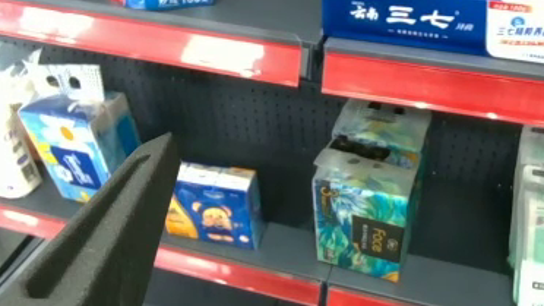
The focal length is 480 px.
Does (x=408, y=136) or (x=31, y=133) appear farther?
(x=31, y=133)

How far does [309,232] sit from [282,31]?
1.353ft

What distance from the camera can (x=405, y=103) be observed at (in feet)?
1.483

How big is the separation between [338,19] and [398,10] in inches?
2.39

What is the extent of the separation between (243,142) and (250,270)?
0.309 metres

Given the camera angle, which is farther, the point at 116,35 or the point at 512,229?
the point at 512,229

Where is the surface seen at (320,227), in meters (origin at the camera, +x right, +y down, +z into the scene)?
(0.075, 0.112, 0.701)

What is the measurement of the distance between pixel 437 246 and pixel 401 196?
22.0 centimetres

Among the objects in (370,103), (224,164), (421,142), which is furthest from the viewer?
(224,164)

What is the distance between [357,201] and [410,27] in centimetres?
26.0

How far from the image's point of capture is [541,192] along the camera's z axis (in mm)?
678

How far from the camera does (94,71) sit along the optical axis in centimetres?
78.5

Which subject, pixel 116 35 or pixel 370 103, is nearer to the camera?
pixel 116 35

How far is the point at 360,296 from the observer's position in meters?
0.706

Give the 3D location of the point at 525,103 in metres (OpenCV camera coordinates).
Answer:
(0.233, -0.046, 0.414)

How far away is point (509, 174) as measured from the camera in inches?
33.10

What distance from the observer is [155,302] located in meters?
1.152

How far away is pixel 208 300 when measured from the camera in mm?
1144

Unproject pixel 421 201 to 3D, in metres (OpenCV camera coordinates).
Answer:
(0.277, 0.090, 0.847)

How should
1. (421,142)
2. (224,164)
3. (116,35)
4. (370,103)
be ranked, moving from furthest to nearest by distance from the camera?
(224,164) → (370,103) → (421,142) → (116,35)

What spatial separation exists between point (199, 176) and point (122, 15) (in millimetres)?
267

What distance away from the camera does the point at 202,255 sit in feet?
2.579

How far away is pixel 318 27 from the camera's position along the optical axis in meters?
0.503
